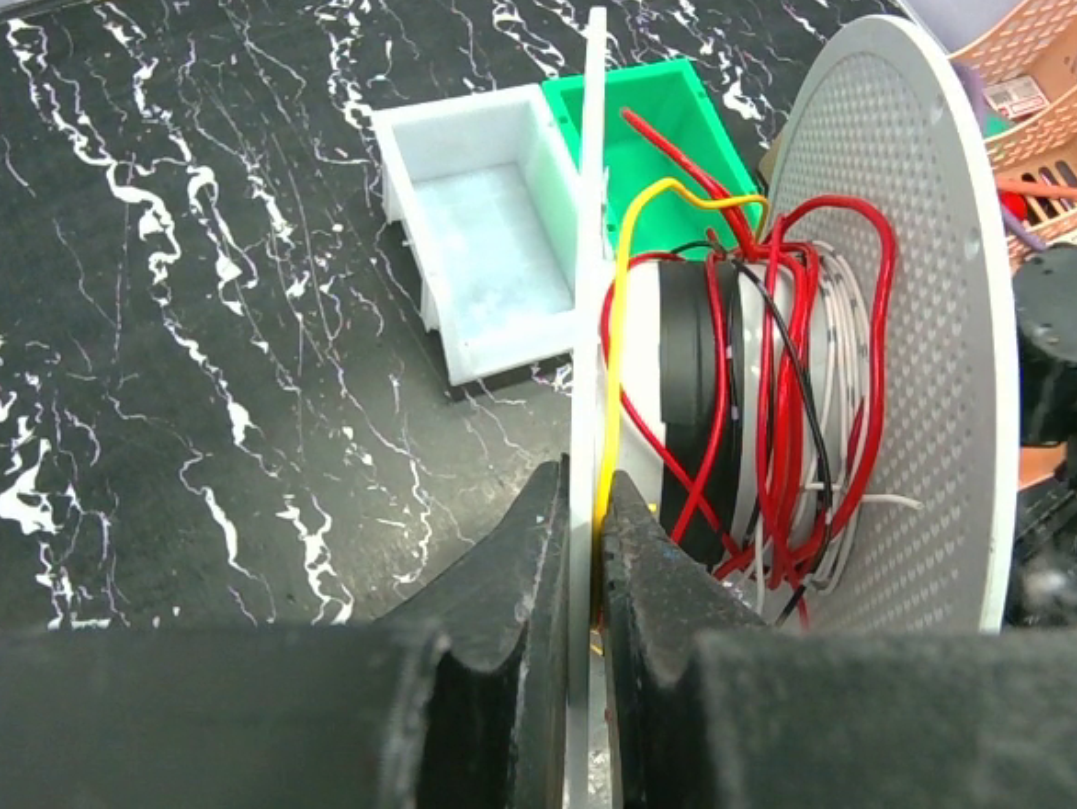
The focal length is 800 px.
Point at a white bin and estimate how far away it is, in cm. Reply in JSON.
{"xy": [478, 166], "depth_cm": 60.6}
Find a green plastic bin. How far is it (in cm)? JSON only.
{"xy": [658, 91], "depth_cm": 60.2}
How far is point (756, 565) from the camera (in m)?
0.170
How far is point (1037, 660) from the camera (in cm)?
3.3
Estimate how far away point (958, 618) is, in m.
0.125
